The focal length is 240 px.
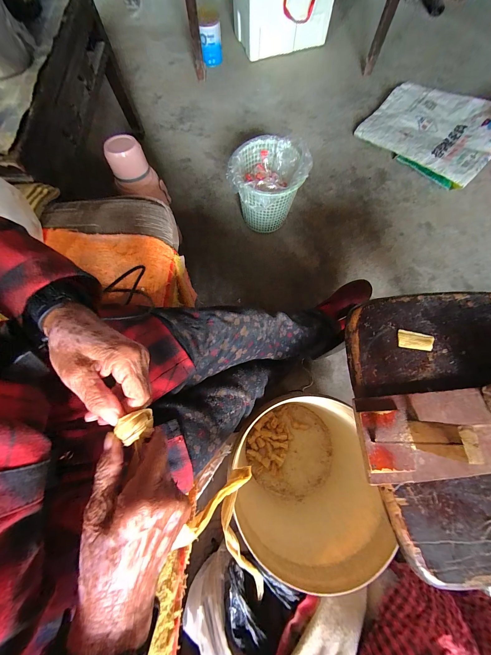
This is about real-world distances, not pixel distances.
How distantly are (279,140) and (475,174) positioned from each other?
3.056 feet

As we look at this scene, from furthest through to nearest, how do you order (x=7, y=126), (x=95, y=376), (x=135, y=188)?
1. (x=135, y=188)
2. (x=7, y=126)
3. (x=95, y=376)

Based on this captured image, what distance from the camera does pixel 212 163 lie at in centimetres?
114.2

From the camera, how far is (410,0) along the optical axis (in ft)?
5.152

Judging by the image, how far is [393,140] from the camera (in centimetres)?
112.1

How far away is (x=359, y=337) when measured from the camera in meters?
0.422

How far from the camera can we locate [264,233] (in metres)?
1.002

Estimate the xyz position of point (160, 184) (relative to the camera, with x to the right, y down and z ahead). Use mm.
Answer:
(-262, -439, 736)

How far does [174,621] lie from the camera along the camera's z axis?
1.235ft

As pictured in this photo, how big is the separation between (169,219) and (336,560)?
2.511 ft

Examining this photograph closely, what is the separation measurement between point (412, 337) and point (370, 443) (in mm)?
199

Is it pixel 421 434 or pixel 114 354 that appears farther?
pixel 421 434

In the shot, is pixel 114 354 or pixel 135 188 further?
pixel 135 188

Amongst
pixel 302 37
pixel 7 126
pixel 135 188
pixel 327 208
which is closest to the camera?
pixel 7 126

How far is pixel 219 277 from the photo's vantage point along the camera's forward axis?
0.950m

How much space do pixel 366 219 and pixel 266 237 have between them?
0.440 meters

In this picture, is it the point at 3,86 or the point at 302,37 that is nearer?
the point at 3,86

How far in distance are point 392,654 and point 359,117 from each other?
1862 mm

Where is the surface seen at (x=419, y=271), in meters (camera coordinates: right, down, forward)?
(0.690, -0.222, 0.950)

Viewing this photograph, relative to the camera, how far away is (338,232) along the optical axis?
3.291ft

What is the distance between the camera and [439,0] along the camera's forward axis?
129.0 centimetres

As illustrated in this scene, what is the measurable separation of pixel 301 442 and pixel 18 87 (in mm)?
1157

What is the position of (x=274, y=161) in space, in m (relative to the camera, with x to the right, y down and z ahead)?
(0.111, -0.631, 0.907)
